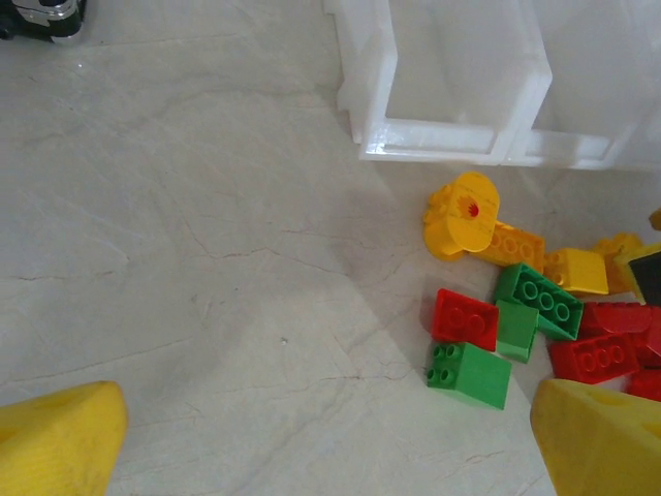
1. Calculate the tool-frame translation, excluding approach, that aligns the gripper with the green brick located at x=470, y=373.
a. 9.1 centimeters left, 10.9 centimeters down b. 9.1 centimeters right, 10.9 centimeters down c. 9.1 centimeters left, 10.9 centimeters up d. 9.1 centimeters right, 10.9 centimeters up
b
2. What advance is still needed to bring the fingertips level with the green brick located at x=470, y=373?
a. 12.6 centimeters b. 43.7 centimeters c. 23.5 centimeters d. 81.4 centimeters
a
